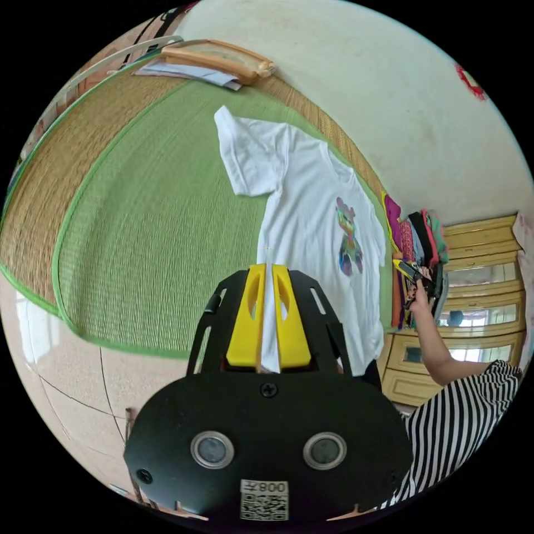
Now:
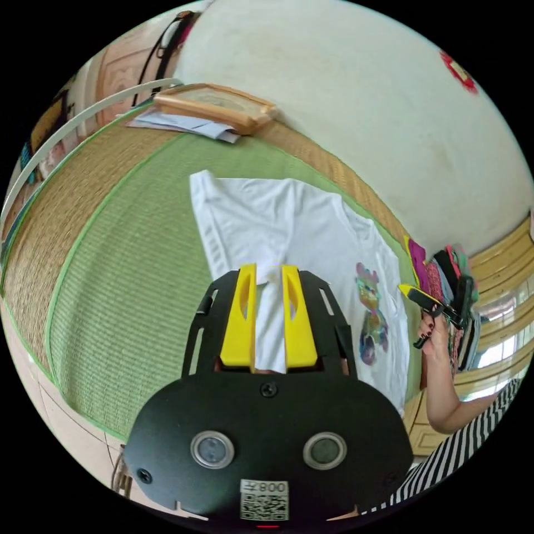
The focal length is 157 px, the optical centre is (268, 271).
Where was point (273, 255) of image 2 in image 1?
[276, 176]
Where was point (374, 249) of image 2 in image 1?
[353, 192]
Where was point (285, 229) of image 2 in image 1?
[282, 160]
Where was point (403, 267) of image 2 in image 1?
[378, 216]
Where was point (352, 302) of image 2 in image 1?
[333, 226]
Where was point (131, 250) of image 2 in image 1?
[161, 163]
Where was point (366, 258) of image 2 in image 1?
[345, 196]
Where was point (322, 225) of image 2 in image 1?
[310, 163]
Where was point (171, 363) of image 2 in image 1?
[200, 248]
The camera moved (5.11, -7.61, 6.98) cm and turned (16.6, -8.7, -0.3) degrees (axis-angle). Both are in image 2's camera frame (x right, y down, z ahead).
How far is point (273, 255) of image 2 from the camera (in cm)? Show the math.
Match in image 1: (276, 176)
Lens distortion: too large to triangulate
Depth by eye: about 24.5 cm
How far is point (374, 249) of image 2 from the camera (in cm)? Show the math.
Match in image 1: (353, 192)
Lens distortion: too large to triangulate
Depth by eye: about 42.1 cm
